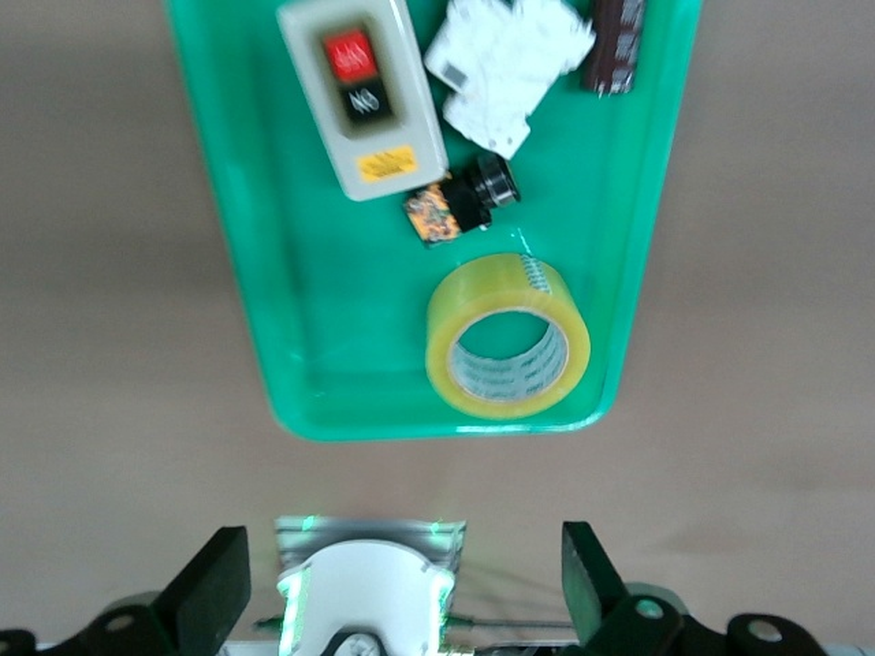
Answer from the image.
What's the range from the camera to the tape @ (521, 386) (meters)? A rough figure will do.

0.39 meters.

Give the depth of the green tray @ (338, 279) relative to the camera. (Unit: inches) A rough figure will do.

Looks like 15 inches.

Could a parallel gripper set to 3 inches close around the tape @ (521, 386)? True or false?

False

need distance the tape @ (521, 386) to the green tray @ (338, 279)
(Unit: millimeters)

I'd say 153 millimeters.

